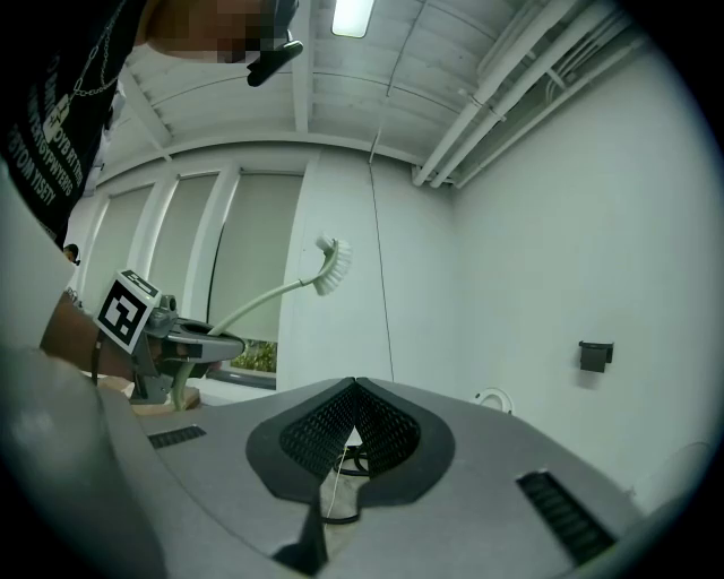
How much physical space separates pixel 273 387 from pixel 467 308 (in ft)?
5.924

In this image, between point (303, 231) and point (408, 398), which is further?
point (303, 231)

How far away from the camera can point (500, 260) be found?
105.9 cm

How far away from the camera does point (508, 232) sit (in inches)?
38.53

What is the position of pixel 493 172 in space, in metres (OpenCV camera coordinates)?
(1.121, -1.021, 1.023)

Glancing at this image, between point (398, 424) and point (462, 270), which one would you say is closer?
point (398, 424)

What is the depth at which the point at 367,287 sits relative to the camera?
127.4 cm

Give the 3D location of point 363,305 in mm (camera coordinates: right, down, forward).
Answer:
(33, 83, 1253)

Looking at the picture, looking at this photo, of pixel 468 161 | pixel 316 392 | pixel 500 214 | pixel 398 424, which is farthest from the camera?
pixel 468 161

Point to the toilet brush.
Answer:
[270, 296]

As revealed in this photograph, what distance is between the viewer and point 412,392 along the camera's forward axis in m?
0.086

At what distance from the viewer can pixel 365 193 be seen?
137.3cm

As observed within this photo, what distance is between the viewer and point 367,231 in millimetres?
1330

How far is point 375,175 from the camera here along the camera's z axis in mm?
1416

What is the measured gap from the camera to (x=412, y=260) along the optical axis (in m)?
1.378

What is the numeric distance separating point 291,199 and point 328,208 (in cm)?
43.0

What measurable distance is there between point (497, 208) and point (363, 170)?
1.212m

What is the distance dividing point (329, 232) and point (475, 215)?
1.295m
